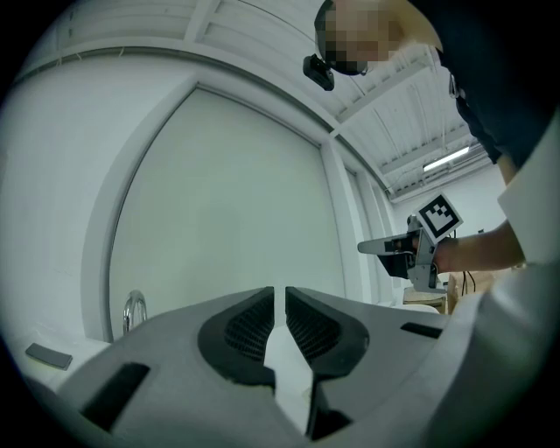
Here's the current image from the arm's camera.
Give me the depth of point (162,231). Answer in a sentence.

The picture puts point (162,231) at a depth of 45.6 cm.

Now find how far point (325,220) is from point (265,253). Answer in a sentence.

The distance from point (265,253) to point (325,220) is 70.7 cm.

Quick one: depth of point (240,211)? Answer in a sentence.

The distance between the camera and point (240,211) comes out to 71.7 cm.

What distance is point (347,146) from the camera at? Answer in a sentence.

The picture puts point (347,146) at a depth of 191.5 cm.

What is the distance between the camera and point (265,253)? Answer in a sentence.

Measured from the camera, point (265,253) is 73.1 cm away.

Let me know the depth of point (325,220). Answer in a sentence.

Point (325,220) is at a depth of 119.1 cm.

